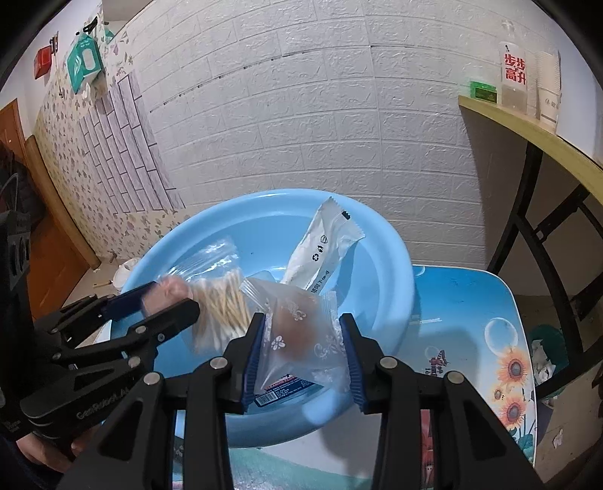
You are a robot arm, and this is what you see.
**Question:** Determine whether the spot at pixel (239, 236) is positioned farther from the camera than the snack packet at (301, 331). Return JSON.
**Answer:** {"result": true}

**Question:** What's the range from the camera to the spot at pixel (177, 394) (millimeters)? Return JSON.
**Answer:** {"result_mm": 59}

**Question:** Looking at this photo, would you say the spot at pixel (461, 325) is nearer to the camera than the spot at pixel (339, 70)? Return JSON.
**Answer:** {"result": true}

